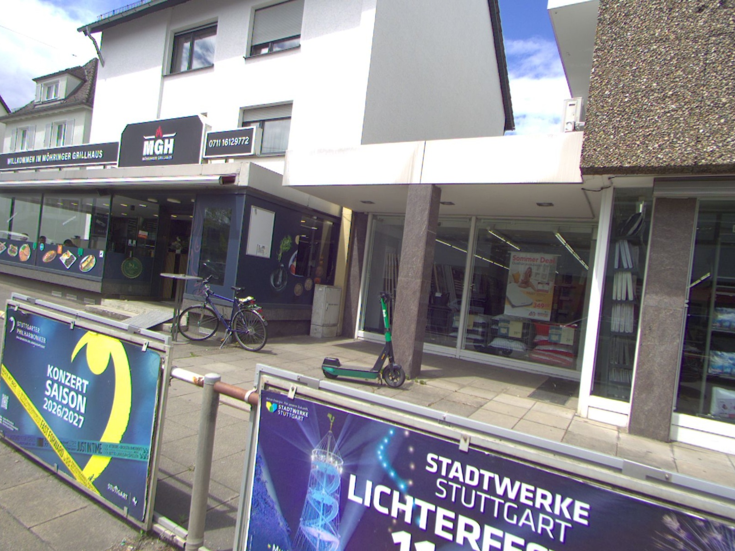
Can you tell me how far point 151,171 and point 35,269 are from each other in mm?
5273

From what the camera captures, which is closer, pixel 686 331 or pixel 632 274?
pixel 686 331

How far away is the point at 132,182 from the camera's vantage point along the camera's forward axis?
362 inches

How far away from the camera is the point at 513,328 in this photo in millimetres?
8910

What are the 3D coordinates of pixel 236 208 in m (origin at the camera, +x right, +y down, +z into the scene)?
(-2.36, -1.16, 8.18)

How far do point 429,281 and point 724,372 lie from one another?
3864 millimetres

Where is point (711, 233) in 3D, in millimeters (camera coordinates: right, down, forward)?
(6195, -714, 8278)

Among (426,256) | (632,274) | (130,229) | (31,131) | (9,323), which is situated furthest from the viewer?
(31,131)

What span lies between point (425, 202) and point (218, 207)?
13.0 ft

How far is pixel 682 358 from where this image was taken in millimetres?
5310

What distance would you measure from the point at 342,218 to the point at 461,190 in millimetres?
3977

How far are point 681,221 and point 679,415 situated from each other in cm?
215

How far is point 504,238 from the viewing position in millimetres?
10221

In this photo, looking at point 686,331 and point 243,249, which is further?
point 243,249

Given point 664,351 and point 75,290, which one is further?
point 75,290

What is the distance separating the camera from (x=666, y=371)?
17.0ft

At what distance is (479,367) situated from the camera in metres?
8.48

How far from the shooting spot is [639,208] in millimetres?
6748

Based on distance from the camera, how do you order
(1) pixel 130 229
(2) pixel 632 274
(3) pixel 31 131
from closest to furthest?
1. (2) pixel 632 274
2. (1) pixel 130 229
3. (3) pixel 31 131

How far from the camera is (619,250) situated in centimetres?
604

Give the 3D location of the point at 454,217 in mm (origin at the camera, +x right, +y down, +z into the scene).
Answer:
(1794, -1144, 9431)

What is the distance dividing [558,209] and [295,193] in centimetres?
490

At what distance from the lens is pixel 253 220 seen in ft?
27.3
